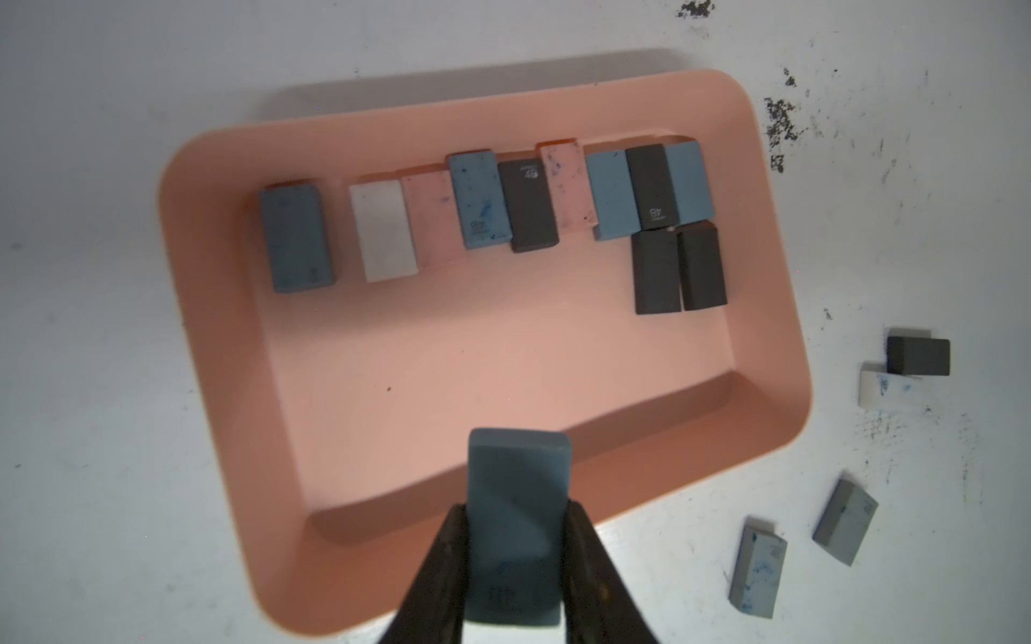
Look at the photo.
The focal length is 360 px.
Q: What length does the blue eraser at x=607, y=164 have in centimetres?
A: 4.5
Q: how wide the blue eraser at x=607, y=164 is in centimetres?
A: 2.4
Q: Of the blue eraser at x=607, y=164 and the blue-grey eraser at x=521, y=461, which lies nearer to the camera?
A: blue-grey eraser
